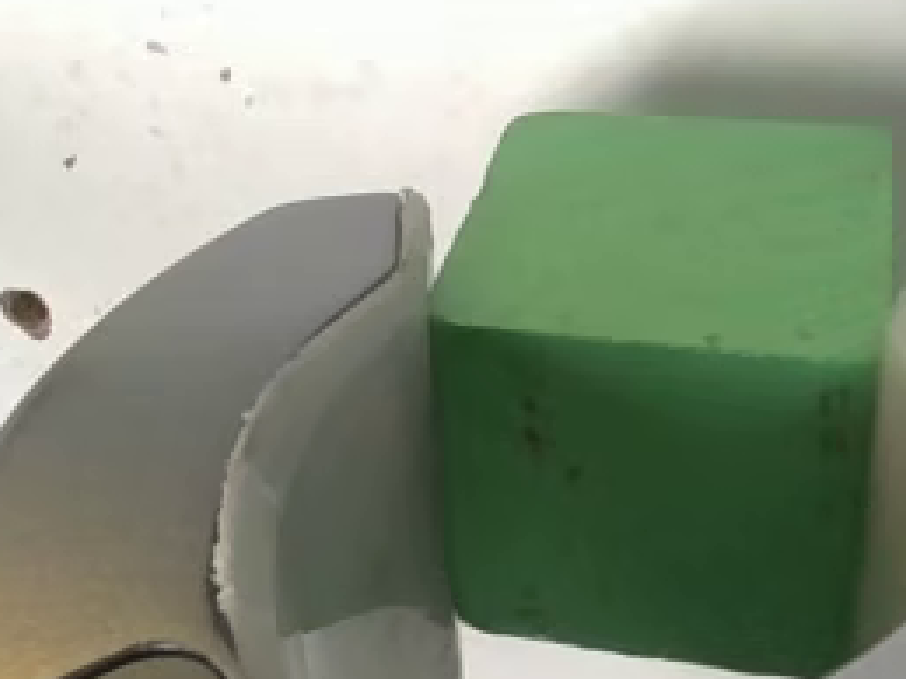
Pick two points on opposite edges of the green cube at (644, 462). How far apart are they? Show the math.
Physical span ~ 5.2 cm
Opposite edges: (624, 652), (683, 116)
Span in the image = sqrt((683 - 624)**2 + (652 - 116)**2) = 539 px
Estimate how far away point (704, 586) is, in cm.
11.8
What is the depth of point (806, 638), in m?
0.12
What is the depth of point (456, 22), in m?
0.19
